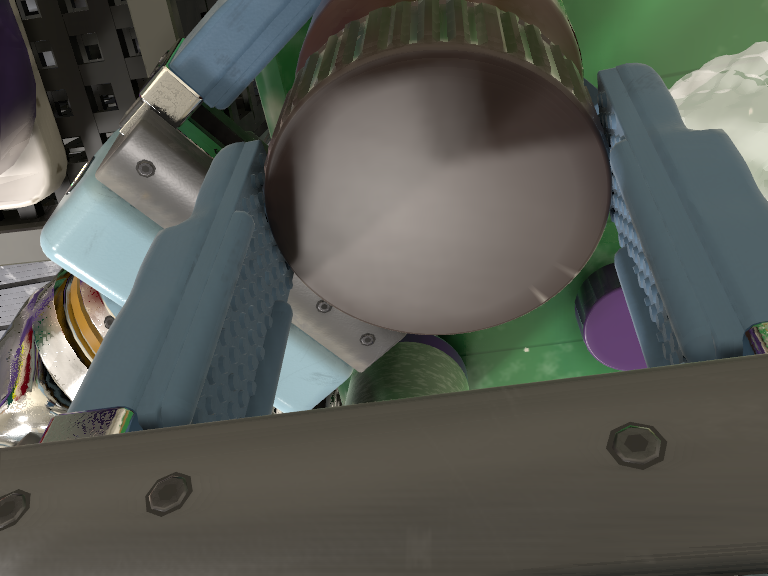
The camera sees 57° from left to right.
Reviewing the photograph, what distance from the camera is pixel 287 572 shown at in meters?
0.059

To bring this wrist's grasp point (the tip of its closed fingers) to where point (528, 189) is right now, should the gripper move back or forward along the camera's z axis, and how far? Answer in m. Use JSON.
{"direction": "back", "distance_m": 0.018}

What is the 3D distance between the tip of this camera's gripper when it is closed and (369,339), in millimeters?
74

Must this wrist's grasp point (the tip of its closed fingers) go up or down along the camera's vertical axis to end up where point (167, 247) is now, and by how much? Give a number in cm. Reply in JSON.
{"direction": "down", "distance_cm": 1.9}

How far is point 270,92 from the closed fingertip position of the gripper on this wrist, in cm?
13.3

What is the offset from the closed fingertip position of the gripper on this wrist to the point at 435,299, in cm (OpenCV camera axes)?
(0.0, 2.9, 0.1)

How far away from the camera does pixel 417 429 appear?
67 millimetres

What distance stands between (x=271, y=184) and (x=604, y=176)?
0.204ft

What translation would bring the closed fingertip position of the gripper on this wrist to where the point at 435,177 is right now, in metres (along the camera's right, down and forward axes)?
(-0.001, 0.006, -0.019)

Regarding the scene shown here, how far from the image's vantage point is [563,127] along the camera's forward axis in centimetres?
12.4

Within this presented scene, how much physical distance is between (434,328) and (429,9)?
66 mm

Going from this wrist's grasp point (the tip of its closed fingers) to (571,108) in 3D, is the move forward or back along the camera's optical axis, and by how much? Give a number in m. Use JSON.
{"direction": "back", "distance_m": 0.029}

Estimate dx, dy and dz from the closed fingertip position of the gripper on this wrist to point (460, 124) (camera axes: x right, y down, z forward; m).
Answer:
(0.003, -0.003, -0.026)

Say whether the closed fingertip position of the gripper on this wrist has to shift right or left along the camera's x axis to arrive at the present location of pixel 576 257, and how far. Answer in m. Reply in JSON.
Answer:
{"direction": "right", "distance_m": 0.028}

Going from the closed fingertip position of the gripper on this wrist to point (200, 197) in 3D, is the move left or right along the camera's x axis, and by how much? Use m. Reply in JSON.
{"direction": "left", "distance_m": 0.046}

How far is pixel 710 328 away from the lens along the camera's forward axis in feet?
0.266

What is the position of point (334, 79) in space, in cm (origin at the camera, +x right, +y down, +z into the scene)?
(-0.8, -3.6, 12.1)

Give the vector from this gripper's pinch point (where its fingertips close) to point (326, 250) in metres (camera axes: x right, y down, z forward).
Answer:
(-0.022, 0.019, -0.006)

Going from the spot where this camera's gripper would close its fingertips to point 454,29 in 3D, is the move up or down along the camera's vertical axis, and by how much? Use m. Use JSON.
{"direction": "up", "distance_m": 0.017}

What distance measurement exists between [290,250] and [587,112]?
6.3cm
